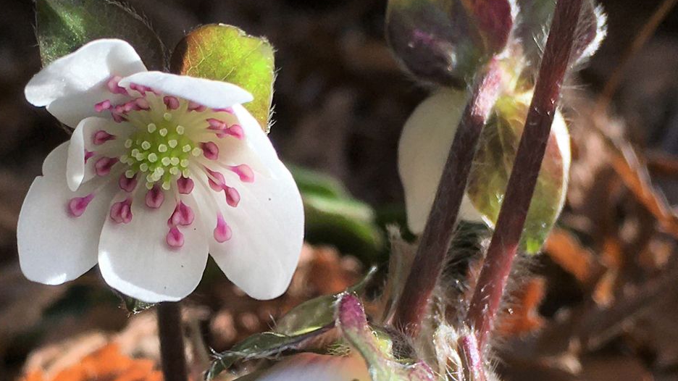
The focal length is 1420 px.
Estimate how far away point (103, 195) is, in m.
0.106
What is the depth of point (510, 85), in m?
0.115
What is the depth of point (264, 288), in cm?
10.2
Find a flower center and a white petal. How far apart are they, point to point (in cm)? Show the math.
Flower center: pixel (164, 158), depth ≈ 10.6 cm
White petal: pixel (258, 220), depth ≈ 10.2 cm
Gap in the image plane ≈ 0.9 cm
Depth gap = 10.6 − 10.2 = 0.4 cm
Distance = √(gap in the image plane² + depth gap²) = √(0.9² + 0.4²) = 1.0 cm
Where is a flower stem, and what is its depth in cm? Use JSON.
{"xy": [527, 157], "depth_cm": 10.6}
